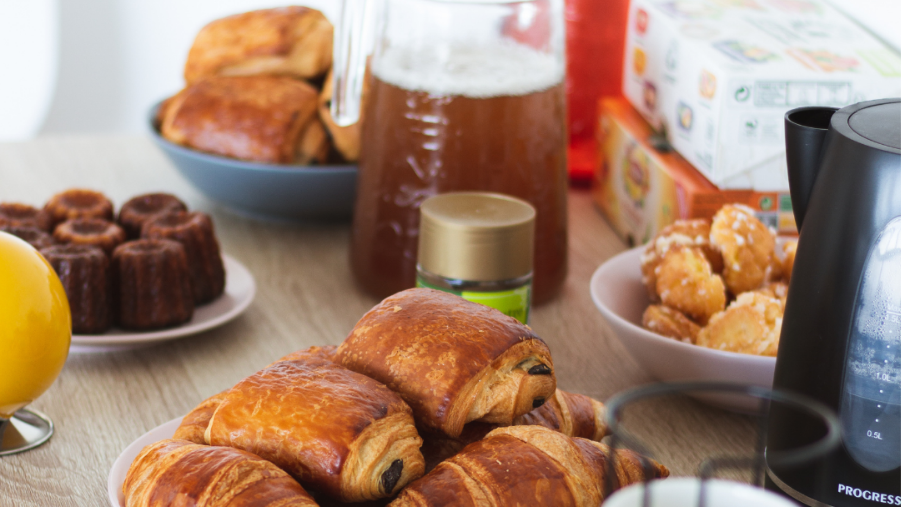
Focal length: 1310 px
So how far away from us is the white bowl of chouquettes seen at x=702, y=299 in this picture? Answer in cm. Answer: 77.7
Camera distance of the gray bowl seen at x=265, y=183? Answer in cm. Answer: 99.4
Report the depth difference of the spot at x=730, y=429 with respect to the croissant seen at x=529, y=472. Answer in cm. Answer: 17.5
Could you estimate how far the spot at x=535, y=186 is from the camera? Answer in cm. Answer: 88.0
What distance is the small spice jar from the camera at? Answer in cm. Answer: 73.2
camera to the spot at x=816, y=310 distance pls
Answer in cm. Answer: 60.3
Tell me how far into the scene the spot at x=132, y=408 sits, measured from the camera. Answer in cm. Answer: 76.5
